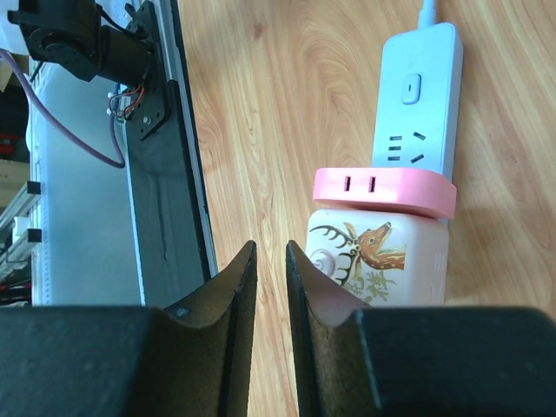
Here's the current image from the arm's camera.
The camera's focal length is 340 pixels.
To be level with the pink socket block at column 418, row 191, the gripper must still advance 16 millimetres.
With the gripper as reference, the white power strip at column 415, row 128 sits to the right.
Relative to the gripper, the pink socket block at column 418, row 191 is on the right.
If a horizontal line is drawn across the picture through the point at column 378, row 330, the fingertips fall above it.
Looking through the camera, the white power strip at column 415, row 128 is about 199 millimetres away.
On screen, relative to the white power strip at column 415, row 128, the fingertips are lower.
